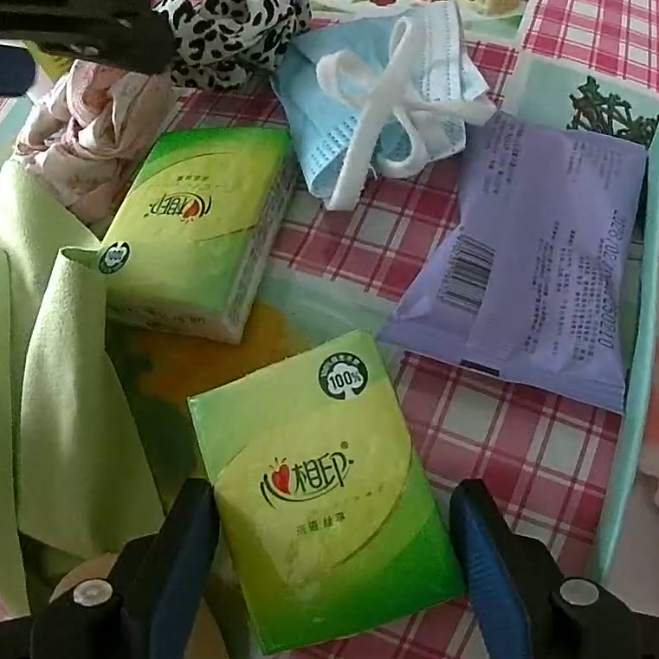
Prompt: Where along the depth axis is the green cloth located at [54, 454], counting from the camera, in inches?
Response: 4.9

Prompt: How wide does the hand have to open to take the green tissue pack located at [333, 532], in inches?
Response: 1.8

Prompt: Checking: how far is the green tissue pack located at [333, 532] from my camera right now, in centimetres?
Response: 10.8

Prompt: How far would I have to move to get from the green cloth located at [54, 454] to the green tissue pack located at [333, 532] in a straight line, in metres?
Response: 0.076

